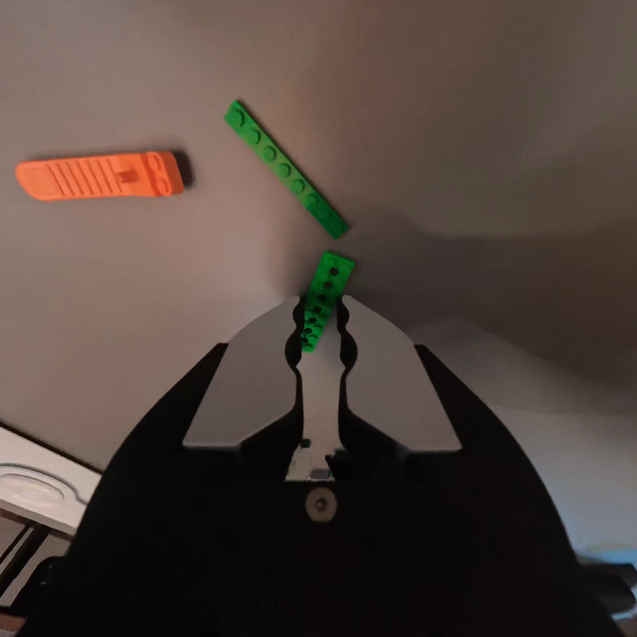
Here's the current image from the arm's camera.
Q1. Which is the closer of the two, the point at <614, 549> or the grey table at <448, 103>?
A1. the grey table at <448, 103>

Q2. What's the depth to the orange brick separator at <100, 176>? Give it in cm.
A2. ~11.2 centimetres

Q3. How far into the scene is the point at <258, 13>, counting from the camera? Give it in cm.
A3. ~8.8 centimetres

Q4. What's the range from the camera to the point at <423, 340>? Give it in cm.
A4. ~15.9 centimetres

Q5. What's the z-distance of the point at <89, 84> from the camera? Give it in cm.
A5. ~10.1 centimetres

